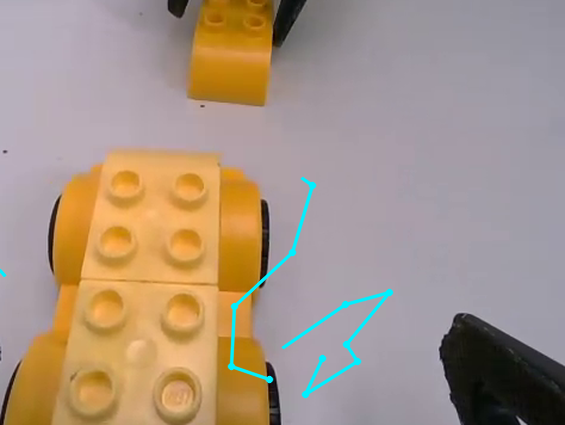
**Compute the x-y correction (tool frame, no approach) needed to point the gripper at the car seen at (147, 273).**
left: 1.6 cm, up: 0.4 cm

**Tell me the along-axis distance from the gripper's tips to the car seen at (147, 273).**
1.6 cm

